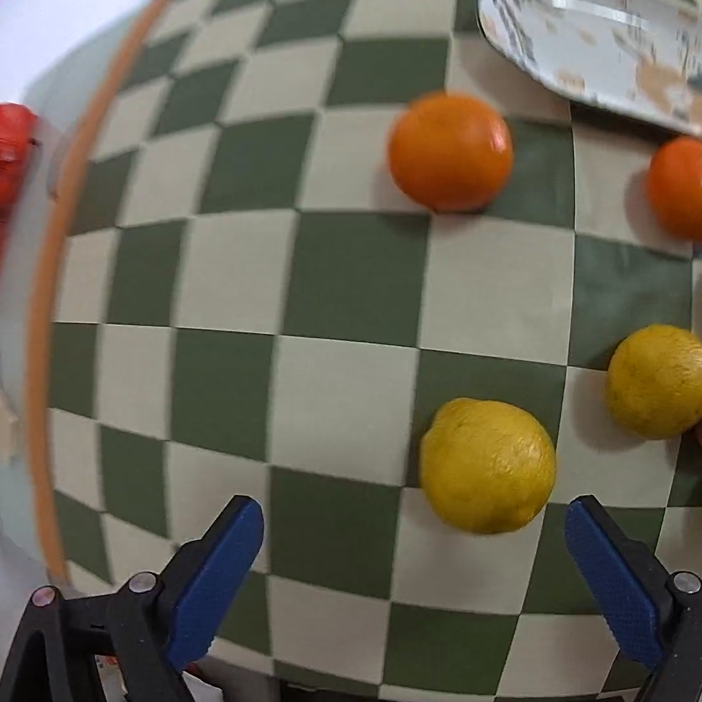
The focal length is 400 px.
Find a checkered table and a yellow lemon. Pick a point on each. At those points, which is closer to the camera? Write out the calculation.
Checkered table: pixel (226, 283), depth ≈ 20.6 cm
Yellow lemon: pixel (488, 465), depth ≈ 14.7 cm
Depths: 14.7 < 20.6
Answer: yellow lemon
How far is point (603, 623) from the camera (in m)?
0.188
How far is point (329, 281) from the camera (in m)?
0.200
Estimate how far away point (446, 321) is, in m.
0.194
